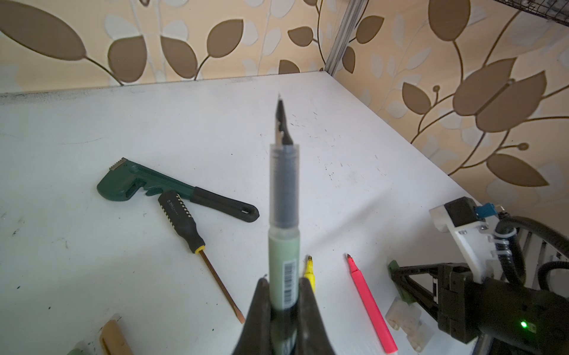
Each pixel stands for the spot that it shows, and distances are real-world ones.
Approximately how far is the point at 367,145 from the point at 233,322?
1.528 ft

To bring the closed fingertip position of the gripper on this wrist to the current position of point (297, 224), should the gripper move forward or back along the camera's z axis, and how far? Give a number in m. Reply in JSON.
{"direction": "back", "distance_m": 0.024}

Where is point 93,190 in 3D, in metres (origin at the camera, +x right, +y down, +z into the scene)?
(-0.269, 0.018, 0.279)

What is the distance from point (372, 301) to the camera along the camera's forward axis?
0.273 meters

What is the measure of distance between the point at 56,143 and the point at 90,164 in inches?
2.67

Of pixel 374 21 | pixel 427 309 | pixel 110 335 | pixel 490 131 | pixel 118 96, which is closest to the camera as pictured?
pixel 110 335

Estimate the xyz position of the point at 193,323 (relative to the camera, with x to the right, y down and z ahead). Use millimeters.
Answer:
(-102, 153, 222)

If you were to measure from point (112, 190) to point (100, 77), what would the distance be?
0.306 meters

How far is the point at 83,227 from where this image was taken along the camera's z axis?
25.0 centimetres

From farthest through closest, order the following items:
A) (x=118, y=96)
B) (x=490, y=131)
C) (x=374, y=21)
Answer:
1. (x=374, y=21)
2. (x=490, y=131)
3. (x=118, y=96)

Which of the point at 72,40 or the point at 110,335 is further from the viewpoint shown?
the point at 72,40

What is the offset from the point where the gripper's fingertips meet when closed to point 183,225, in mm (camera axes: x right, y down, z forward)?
(-130, 8, 164)

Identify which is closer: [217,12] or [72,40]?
[72,40]

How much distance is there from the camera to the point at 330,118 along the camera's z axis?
0.558 meters

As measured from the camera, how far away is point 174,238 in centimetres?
26.8

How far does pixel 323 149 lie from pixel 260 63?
346mm

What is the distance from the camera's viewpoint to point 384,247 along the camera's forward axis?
34.6 centimetres

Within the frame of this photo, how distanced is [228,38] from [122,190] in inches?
17.01

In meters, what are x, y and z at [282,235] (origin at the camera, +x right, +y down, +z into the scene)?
(-0.001, 0.019, 0.068)

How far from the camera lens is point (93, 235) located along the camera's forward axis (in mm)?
247

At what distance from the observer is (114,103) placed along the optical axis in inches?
15.17

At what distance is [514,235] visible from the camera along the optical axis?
200 millimetres

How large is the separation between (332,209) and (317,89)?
422 mm

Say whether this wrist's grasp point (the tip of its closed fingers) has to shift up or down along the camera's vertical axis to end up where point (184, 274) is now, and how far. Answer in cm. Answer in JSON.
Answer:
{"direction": "down", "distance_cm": 6.2}

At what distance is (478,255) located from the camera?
22.5 cm

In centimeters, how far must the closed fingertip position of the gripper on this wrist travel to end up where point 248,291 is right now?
18.6

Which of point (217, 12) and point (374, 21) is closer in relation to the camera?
point (217, 12)
